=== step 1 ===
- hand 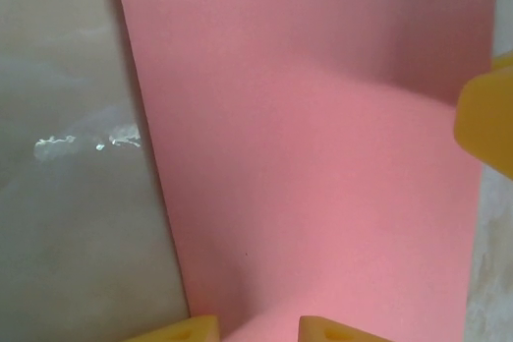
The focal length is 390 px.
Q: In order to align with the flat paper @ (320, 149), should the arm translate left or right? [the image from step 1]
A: right
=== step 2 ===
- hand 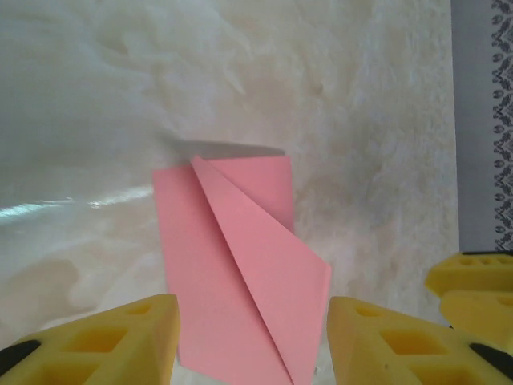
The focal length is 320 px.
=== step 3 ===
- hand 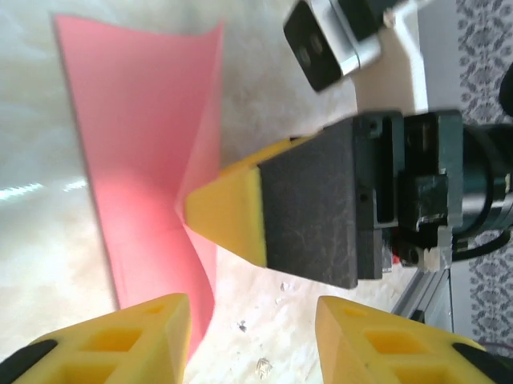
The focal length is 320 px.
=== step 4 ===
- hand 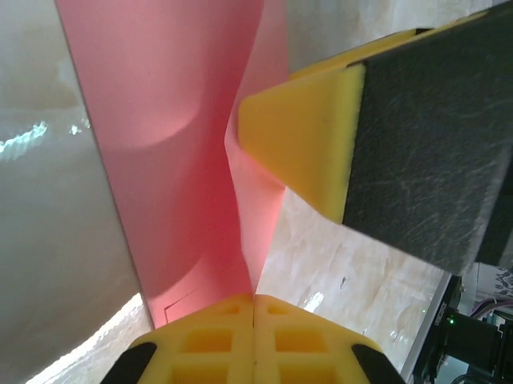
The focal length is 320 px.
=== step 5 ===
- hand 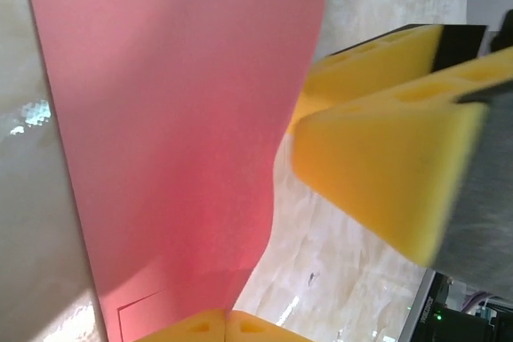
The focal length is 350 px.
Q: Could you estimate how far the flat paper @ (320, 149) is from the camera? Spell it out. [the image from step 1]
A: eleven centimetres
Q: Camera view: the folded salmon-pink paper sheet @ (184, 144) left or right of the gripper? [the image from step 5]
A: left
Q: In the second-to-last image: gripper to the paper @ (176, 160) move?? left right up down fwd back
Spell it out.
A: left by two centimetres; up by four centimetres; forward by two centimetres
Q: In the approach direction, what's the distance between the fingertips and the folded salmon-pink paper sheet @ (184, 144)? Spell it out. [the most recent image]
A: five centimetres
